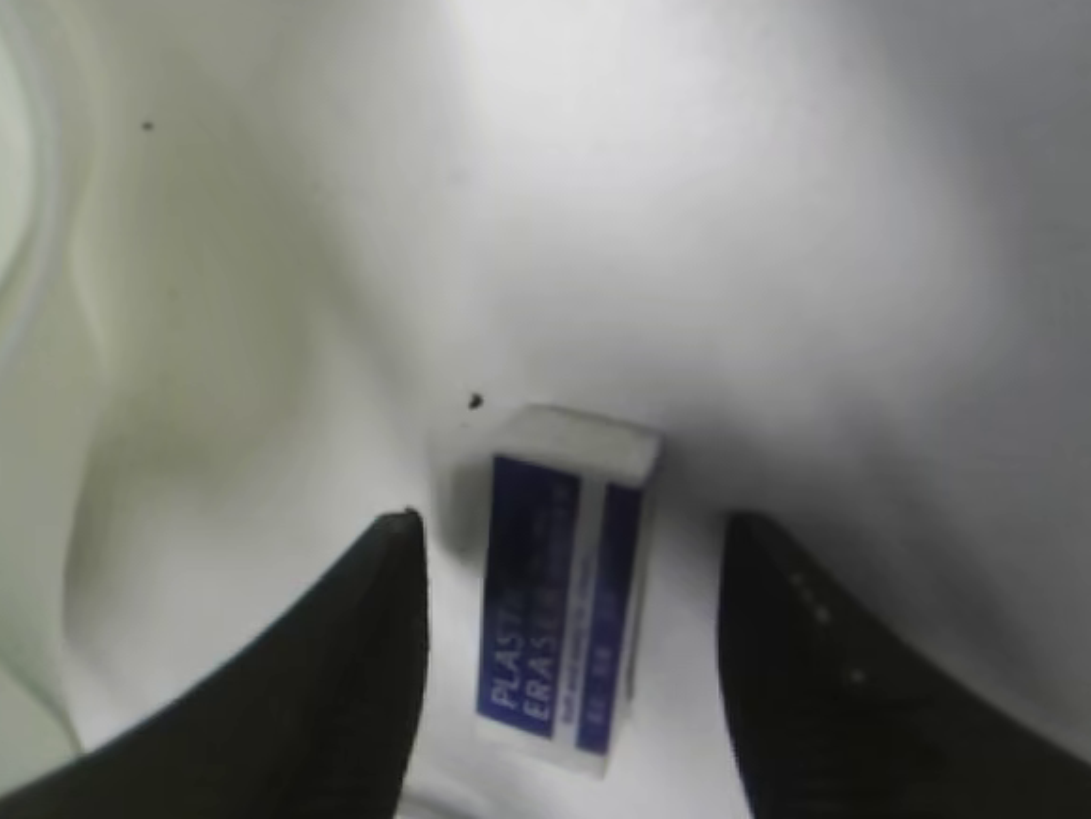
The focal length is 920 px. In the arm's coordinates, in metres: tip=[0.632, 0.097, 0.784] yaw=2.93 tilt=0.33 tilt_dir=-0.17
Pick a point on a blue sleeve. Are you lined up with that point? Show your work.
Blue sleeve: at (567, 612)
Where the gripper would land: (573, 568)
Offset right in the image ≈ 0.000 m
Offset up in the image ≈ -0.007 m
Image right, in the arm's axes = (cos(yaw), sin(yaw)) = (cos(2.93), sin(2.93)) = (-0.978, 0.210)
Image up, in the arm's axes = (-sin(yaw), cos(yaw)) = (-0.210, -0.978)
Move = offset right * image right + offset up * image up = 0.000 * (-0.978, 0.210) + (-0.007) * (-0.210, -0.978) = (0.001, 0.007) m
New position = tip + move = (0.632, 0.097) + (0.001, 0.007) = (0.633, 0.104) m
Length of the move = sqrt(0.001^2 + 0.007^2) = 0.007 m
Lined up (within 0.02 m)? 0.007 < 0.02, so yes
